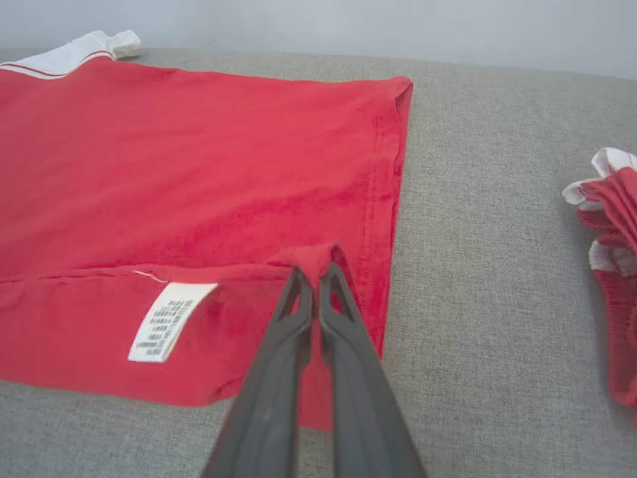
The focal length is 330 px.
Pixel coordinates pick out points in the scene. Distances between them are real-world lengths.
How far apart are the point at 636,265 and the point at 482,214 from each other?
8.8 centimetres

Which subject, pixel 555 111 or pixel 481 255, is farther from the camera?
pixel 555 111

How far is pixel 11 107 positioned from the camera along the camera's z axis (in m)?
0.29

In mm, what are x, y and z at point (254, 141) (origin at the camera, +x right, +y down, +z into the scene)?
(-47, -72, 247)

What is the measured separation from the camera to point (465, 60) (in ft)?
1.43

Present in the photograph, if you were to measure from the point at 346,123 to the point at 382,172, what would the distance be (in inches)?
2.28

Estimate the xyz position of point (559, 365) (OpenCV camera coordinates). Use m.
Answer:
(0.124, 0.065, 0.155)

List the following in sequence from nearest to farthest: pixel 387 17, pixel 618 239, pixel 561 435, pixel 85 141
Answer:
pixel 561 435
pixel 618 239
pixel 85 141
pixel 387 17

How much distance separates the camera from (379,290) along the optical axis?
0.573 feet

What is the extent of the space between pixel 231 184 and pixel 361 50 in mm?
337

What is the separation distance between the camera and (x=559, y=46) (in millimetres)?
401

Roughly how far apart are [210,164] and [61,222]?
10.4 cm

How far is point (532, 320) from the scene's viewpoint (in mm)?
168

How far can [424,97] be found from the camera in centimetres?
27.4

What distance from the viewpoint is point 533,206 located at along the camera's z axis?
0.677 ft

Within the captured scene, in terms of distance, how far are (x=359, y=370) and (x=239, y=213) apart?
6.33 inches

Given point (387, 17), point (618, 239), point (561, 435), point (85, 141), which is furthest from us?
point (387, 17)

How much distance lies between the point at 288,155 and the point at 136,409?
180mm

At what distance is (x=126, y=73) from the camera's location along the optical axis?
296 millimetres

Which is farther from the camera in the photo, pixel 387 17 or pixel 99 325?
pixel 387 17

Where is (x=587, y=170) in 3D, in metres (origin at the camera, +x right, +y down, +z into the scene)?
(0.190, -0.048, 0.222)

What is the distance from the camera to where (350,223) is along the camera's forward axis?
200mm

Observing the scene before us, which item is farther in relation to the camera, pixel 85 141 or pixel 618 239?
pixel 85 141
